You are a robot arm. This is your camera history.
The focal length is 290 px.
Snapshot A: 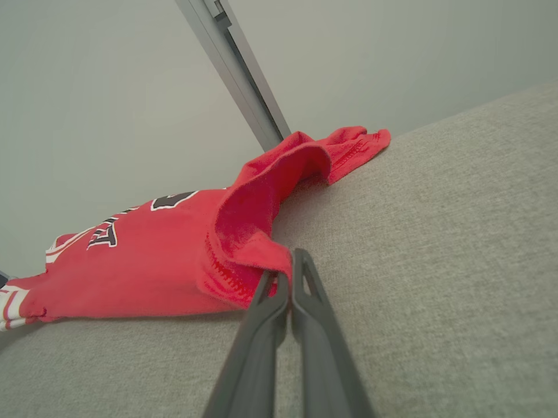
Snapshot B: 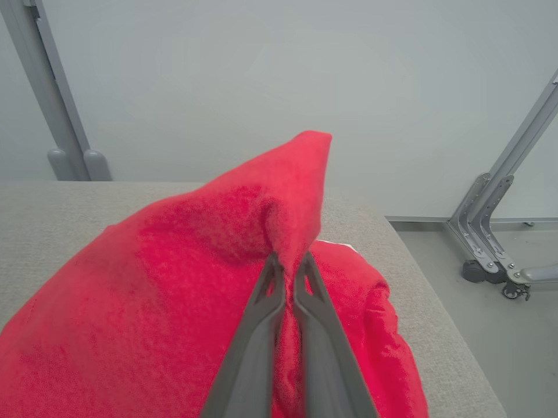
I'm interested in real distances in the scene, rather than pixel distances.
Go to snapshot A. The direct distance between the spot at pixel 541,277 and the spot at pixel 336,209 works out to 0.11 metres.
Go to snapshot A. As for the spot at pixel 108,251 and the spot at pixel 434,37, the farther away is the spot at pixel 434,37.
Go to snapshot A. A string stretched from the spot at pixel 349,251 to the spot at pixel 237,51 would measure 0.45 metres.
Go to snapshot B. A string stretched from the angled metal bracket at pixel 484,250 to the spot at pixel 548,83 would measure 0.40 metres.
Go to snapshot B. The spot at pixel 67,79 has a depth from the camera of 0.53 metres.
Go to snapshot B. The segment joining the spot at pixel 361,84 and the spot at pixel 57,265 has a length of 0.58 metres.
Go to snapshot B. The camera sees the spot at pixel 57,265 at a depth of 0.23 metres.
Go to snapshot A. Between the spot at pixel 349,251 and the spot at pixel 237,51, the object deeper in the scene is the spot at pixel 237,51.
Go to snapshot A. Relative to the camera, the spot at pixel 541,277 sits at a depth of 0.09 metres.
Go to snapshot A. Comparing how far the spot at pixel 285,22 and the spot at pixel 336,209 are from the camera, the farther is the spot at pixel 285,22.
